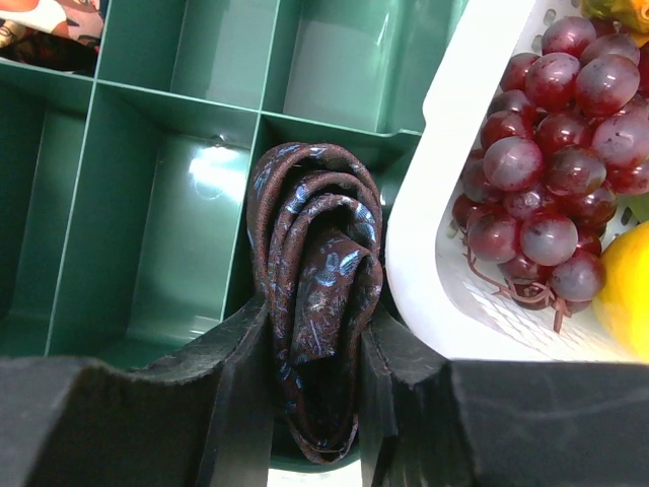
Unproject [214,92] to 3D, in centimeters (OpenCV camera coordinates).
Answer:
(-6.1, -7.7, 20.7)

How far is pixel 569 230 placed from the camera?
143 millimetres

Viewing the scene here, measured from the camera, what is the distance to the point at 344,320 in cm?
10.1

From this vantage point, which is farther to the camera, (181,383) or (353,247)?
(353,247)

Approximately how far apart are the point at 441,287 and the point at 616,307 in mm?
96

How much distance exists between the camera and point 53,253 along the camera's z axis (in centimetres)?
20.4

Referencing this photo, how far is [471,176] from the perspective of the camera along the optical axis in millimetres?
165

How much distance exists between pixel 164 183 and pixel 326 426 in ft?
0.506

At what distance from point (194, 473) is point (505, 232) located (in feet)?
0.440

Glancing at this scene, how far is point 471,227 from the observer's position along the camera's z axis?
167 mm

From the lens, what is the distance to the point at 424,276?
11.0 centimetres

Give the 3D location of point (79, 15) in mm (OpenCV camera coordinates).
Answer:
(-85, -76, 133)

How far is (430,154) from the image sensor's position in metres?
0.110

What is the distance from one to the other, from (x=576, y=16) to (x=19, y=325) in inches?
11.90

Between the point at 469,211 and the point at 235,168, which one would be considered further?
the point at 235,168

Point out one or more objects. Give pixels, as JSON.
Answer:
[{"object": "rolled tie", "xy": [316, 294]}]

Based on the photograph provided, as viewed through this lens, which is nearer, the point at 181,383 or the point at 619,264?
the point at 181,383

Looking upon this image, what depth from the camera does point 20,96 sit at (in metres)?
0.185
